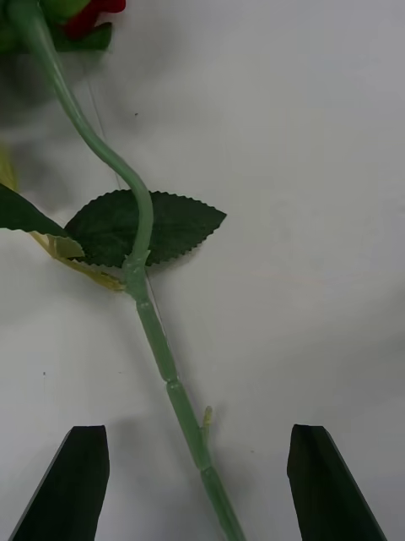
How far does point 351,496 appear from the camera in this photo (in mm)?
83

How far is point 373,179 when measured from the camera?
5.57 inches

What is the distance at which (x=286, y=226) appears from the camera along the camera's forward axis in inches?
5.30

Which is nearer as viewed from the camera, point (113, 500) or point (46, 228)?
point (46, 228)

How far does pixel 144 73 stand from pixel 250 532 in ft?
0.60

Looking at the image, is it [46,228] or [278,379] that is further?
[278,379]

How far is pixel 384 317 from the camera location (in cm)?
13.9

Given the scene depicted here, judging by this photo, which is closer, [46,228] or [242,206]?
[46,228]

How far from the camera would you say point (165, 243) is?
0.12 meters

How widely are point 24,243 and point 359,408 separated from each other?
14.6 centimetres

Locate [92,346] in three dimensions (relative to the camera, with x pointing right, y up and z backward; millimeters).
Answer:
(-40, -28, -121)

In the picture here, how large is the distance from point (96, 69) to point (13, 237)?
0.236 feet

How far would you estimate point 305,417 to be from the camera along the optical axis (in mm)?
131

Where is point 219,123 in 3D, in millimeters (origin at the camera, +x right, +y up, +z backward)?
(8, 59, -133)

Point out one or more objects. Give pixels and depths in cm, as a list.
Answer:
- leaf (179, 224): 12.5 cm

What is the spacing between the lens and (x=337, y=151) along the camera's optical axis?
0.14m

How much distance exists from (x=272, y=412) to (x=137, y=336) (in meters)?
0.06

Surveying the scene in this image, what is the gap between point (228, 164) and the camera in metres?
0.13
